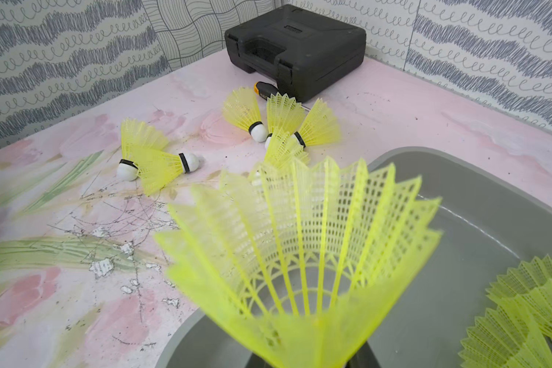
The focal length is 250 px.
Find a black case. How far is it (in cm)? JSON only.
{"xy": [297, 46], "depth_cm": 44.1}
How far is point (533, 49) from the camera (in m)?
0.366
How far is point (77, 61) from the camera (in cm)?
46.6
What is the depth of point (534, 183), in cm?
32.7
